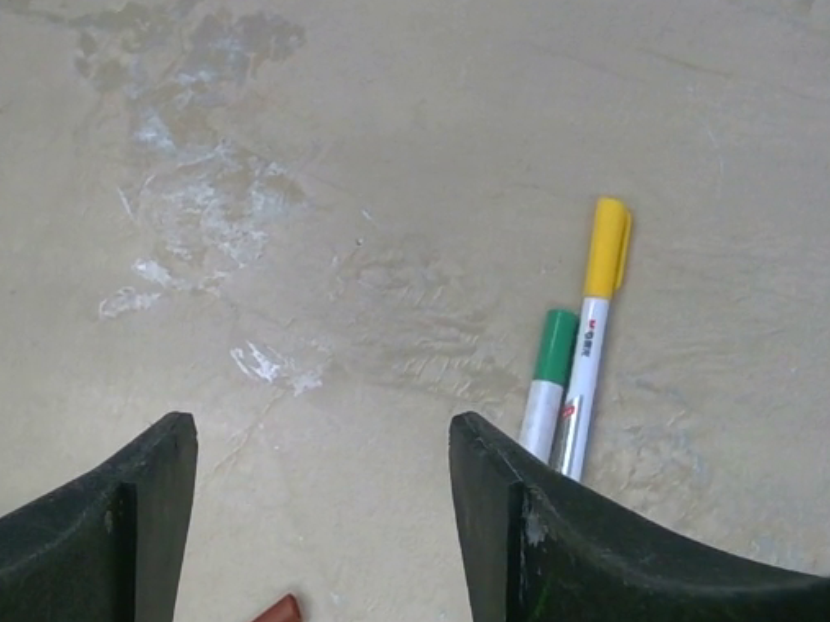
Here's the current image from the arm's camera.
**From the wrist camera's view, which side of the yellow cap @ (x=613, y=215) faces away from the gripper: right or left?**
Right.

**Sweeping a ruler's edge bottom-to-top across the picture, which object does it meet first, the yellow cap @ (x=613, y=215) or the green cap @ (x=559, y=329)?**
The green cap.

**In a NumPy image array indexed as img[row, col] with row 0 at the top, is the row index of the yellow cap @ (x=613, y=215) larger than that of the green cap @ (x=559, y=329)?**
No.

